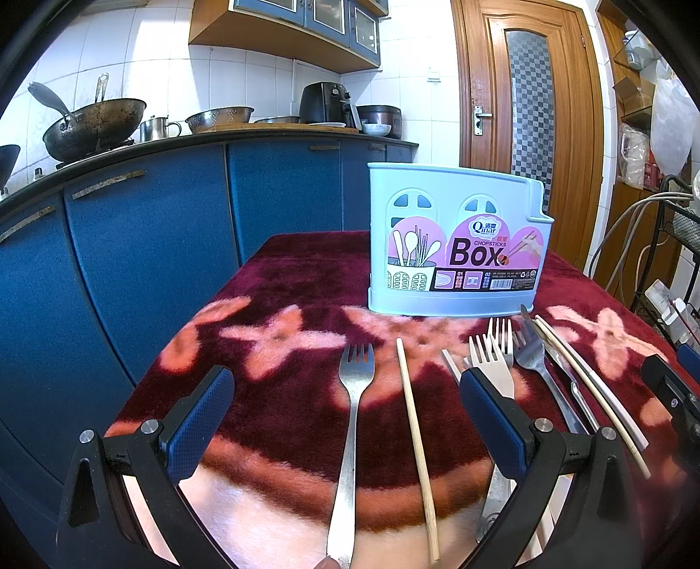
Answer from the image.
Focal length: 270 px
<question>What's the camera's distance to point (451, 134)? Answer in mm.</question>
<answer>The camera is 1295 millimetres from point (451, 134).</answer>
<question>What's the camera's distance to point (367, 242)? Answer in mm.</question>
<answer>The camera is 448 millimetres from point (367, 242).</answer>
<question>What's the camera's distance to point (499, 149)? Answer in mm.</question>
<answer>The camera is 1181 millimetres from point (499, 149).</answer>
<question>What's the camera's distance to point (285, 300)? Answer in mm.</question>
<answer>The camera is 277 millimetres from point (285, 300).</answer>
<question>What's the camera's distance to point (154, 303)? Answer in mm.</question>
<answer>The camera is 460 millimetres from point (154, 303).</answer>
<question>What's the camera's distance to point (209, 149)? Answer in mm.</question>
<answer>The camera is 476 millimetres from point (209, 149).</answer>
